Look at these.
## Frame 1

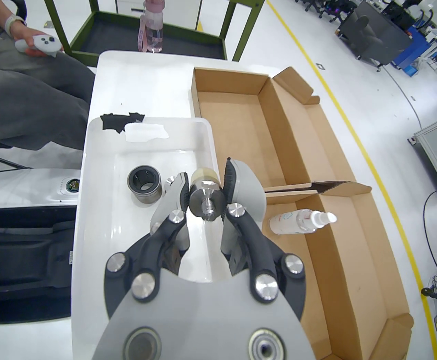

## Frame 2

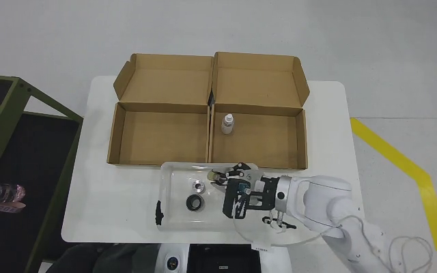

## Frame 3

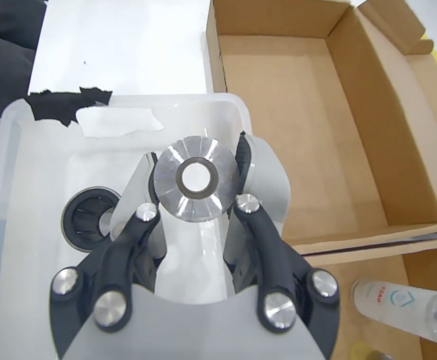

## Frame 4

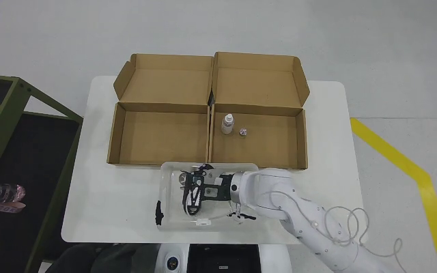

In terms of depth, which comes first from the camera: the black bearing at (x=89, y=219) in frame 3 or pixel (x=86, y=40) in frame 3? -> the black bearing at (x=89, y=219) in frame 3
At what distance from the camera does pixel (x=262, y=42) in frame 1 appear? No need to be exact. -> approximately 1792 mm
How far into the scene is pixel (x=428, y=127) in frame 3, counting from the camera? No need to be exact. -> approximately 311 mm
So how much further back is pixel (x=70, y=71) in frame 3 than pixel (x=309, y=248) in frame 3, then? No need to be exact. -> approximately 71 mm
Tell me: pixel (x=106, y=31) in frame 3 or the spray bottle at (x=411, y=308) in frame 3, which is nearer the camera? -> the spray bottle at (x=411, y=308) in frame 3
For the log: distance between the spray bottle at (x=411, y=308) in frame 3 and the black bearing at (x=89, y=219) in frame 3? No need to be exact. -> approximately 278 mm
